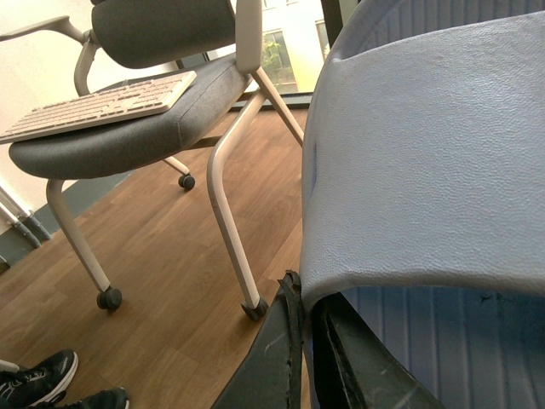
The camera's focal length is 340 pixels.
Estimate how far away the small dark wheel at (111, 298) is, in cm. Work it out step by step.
True size ~ 6.4 cm
Opposite edges: (97, 296), (121, 301)
Size in pixels = sqrt((121 - 97)**2 + (301 - 296)**2) = 25 px
Depth = focal length * true size / size in pixels = 340 * 6.4 / 25 = 87.0 cm
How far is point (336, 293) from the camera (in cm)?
7.7
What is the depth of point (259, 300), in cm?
69.4
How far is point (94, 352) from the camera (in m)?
0.848
